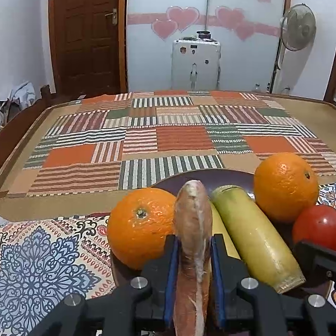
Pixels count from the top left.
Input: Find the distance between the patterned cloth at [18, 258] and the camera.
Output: 7.1 inches.
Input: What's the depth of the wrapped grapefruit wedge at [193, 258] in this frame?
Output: 4.0 inches.
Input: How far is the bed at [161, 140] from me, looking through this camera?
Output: 28.6 inches.
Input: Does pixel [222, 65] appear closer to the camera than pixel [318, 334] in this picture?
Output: No.
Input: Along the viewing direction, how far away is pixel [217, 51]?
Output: 56.3 inches.
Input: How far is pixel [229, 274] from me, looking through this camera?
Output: 3.2 inches.
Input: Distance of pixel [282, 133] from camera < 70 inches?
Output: Yes.
